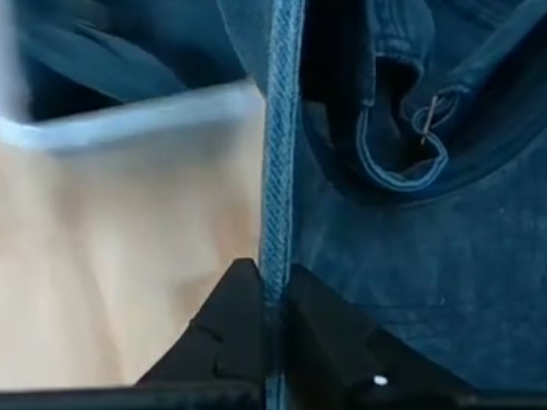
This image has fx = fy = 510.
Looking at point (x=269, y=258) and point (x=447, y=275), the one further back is point (x=447, y=275).
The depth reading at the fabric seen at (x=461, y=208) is 0.171 m.
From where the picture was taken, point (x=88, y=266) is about 0.379 m away.
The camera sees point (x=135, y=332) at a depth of 0.376 m.
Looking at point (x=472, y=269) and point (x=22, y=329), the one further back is point (x=22, y=329).
